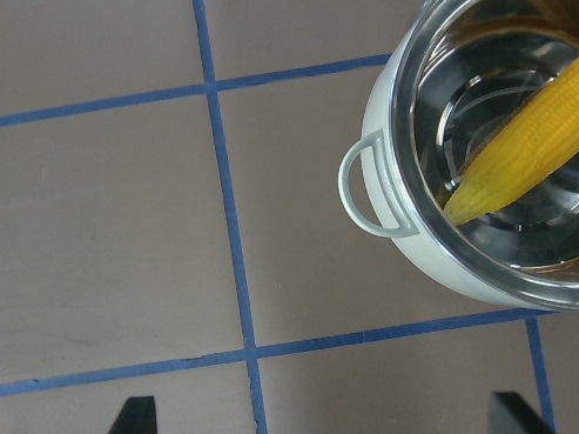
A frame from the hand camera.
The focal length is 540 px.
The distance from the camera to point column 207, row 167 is 47.7 centimetres.
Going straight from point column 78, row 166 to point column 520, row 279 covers 36.9 centimetres.
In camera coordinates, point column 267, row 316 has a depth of 46.9 centimetres.
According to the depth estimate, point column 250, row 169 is 47.7 centimetres from the camera.
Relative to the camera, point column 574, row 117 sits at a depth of 38.7 centimetres.
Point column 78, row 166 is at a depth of 47.9 centimetres.
